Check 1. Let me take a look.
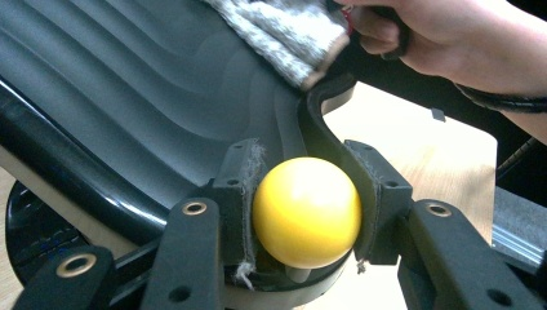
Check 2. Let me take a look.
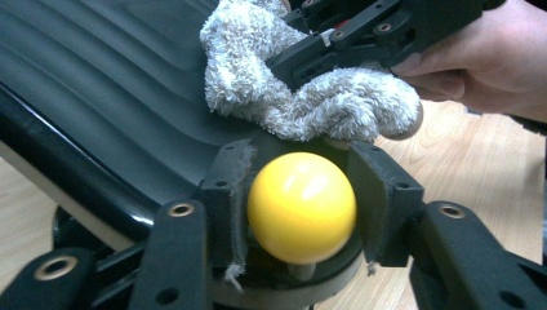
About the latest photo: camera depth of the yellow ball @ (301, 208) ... 71mm
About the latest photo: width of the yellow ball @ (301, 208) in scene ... 31mm
